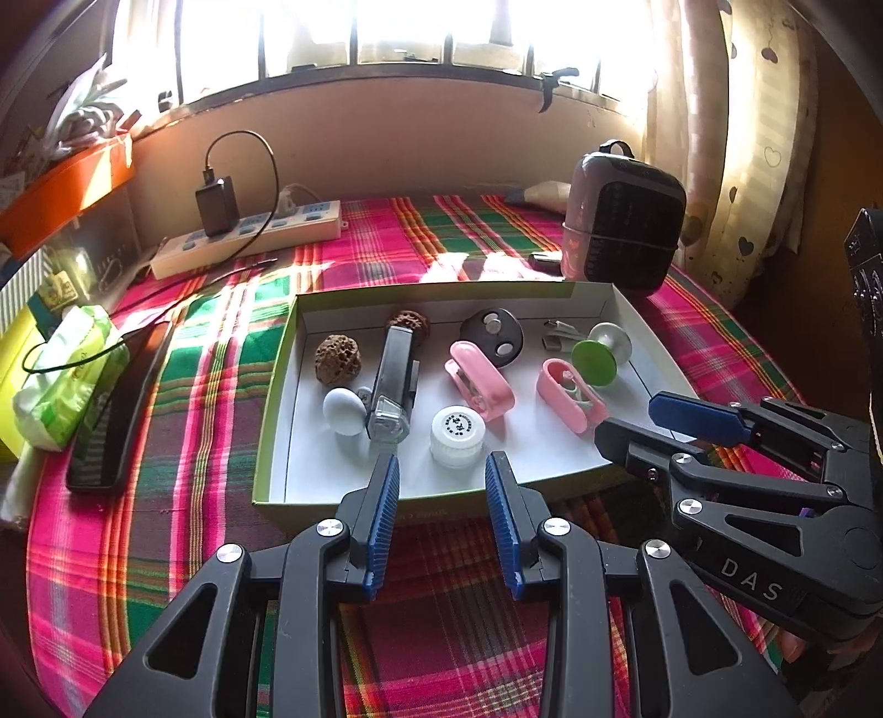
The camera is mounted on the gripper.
Prompt: Along the viewing direction, how far away is the ribbed white cap? No need to be exact.
Response: 16 centimeters

Prompt: Is the ribbed white cap small enough across to fit a 5 centimeters opening? Yes or no?
Response: yes

Prompt: Tell me the distance between the ribbed white cap located at (457, 437) and the box located at (279, 381). No need to be exact.
Response: 10 centimeters

